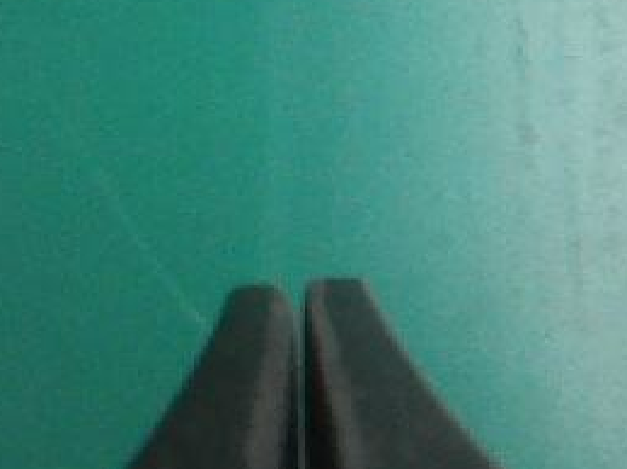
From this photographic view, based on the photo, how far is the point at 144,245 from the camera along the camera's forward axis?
0.32 m

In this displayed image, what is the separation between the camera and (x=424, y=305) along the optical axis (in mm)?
305

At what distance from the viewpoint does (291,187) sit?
0.31 meters

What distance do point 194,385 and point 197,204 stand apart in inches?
8.65

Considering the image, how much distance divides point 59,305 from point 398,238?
9.0 centimetres

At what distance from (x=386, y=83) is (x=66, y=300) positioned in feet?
0.33

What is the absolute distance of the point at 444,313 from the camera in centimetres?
30.4

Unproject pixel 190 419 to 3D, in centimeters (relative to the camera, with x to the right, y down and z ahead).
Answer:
(-0.9, 1.4, 9.2)

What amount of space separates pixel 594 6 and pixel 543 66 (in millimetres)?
21

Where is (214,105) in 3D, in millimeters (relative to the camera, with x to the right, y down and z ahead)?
(-27, -34, 318)

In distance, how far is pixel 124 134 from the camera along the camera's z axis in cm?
32.0

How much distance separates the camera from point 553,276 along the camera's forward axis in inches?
11.86

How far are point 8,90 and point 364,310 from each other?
23.7 cm

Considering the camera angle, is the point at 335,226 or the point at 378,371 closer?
the point at 378,371

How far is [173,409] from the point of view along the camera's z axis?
9.5 centimetres

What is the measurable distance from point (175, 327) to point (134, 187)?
3.8 centimetres

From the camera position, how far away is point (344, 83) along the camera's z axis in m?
0.31

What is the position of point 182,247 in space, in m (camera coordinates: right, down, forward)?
(-0.034, 0.003, 0.315)

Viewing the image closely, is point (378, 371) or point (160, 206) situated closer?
point (378, 371)

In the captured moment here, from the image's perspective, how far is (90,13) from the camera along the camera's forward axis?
326 mm

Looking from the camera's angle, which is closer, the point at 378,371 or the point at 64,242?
the point at 378,371
